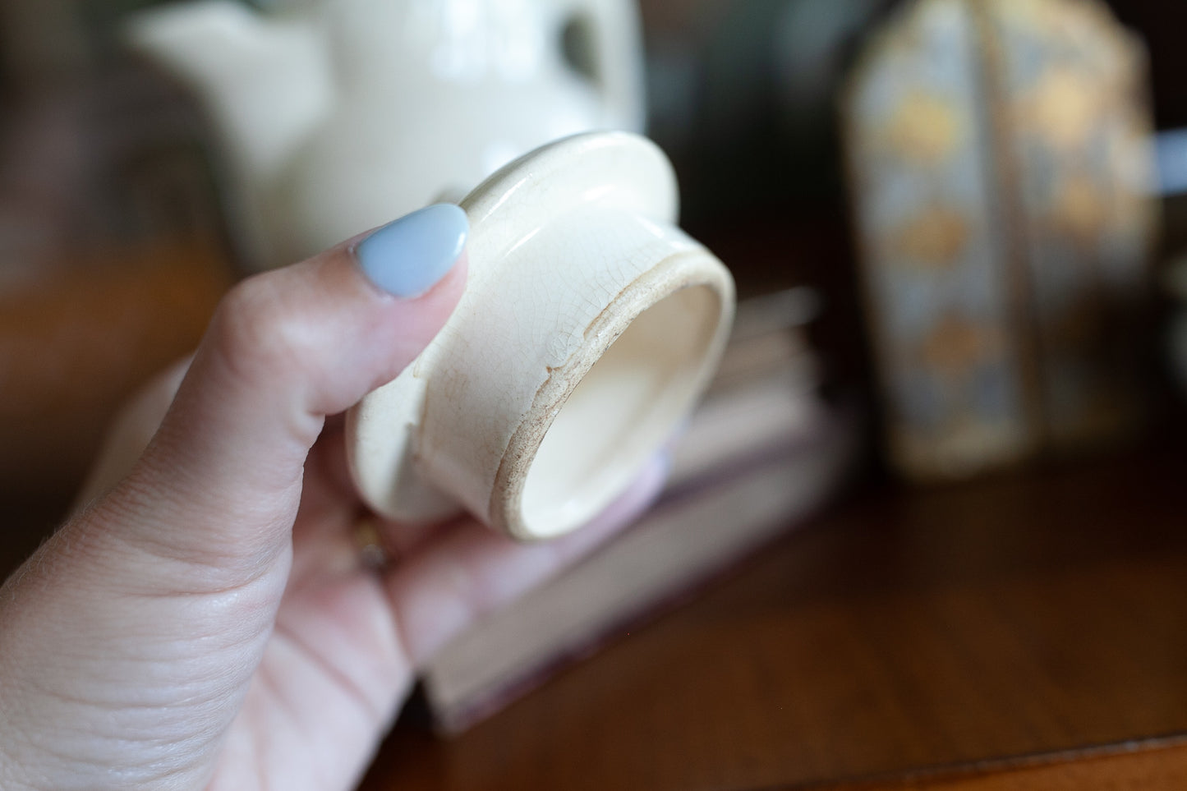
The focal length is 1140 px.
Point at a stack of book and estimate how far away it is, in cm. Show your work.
Location: (686, 529)
Edges: (440, 732), (818, 379)
Apparent size = √((818 - 440)² + (732 - 379)²) = 517 px
Physical size ≈ 12.0 cm
Depth = focal length × physical size / apparent size = 1140 × 12.0 / 517 = 26.5 cm
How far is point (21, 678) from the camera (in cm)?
15.8
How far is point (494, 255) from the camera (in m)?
0.169
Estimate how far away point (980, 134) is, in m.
0.285
